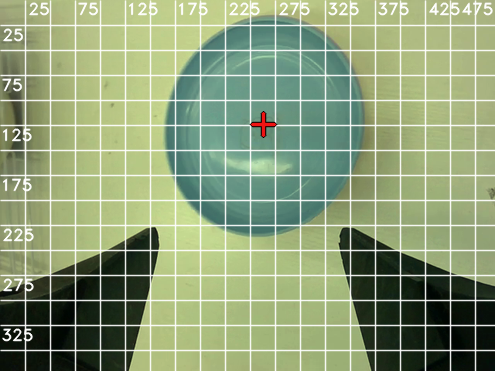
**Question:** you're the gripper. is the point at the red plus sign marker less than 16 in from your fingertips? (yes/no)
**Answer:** Yes.

